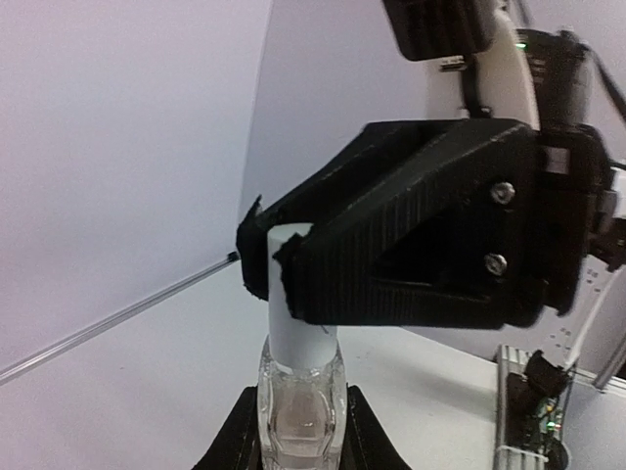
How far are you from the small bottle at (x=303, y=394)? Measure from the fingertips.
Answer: approx. 2.2 cm
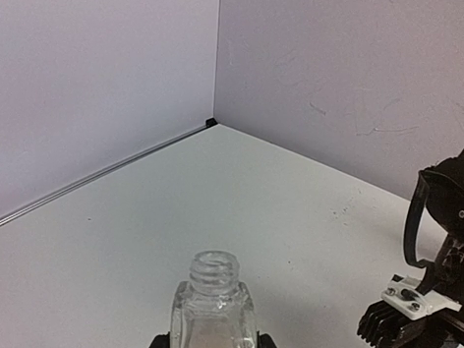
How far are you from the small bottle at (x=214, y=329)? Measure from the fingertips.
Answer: approx. 2.1 cm
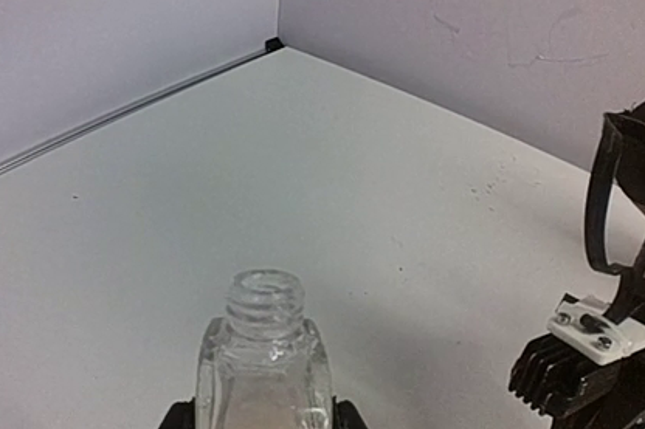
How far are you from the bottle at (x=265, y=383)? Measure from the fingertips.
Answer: approx. 2.1 cm
